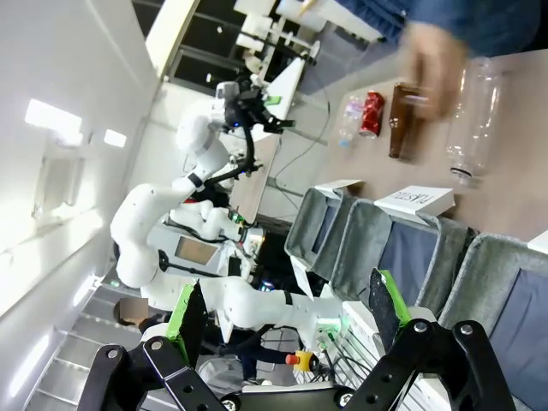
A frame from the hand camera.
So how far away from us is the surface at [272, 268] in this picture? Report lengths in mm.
approximately 2161 millimetres

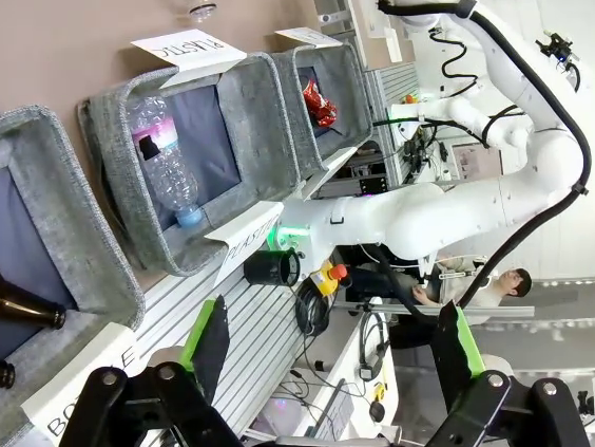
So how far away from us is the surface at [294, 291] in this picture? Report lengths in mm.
approximately 1026 millimetres

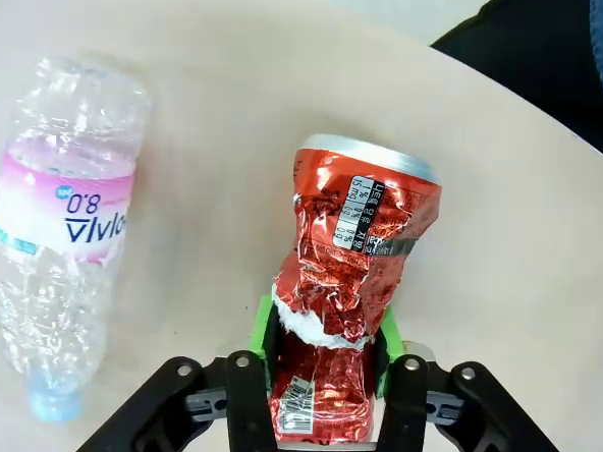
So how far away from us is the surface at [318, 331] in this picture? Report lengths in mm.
approximately 121 millimetres

